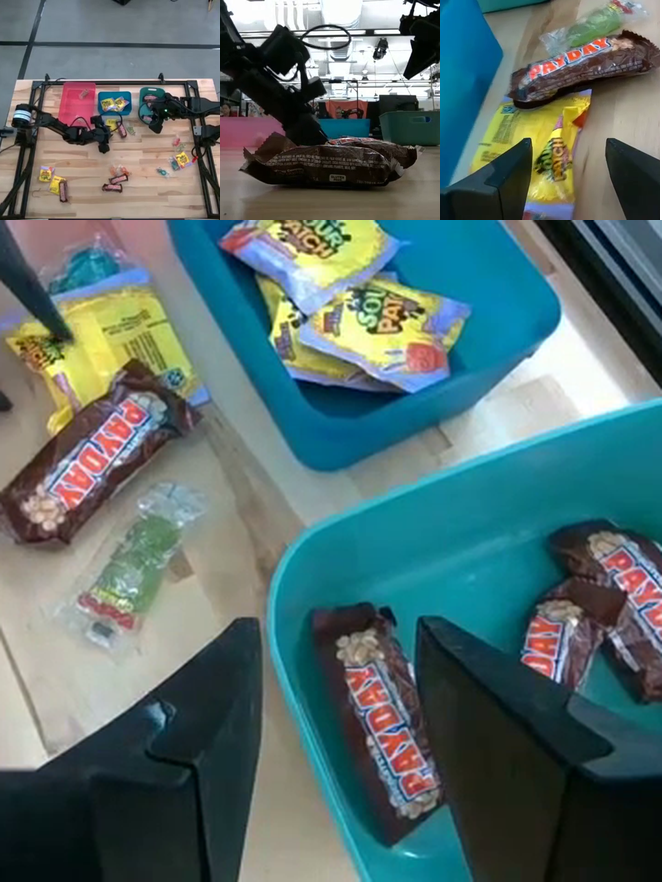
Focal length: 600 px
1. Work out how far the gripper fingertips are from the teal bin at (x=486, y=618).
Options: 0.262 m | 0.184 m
0.184 m
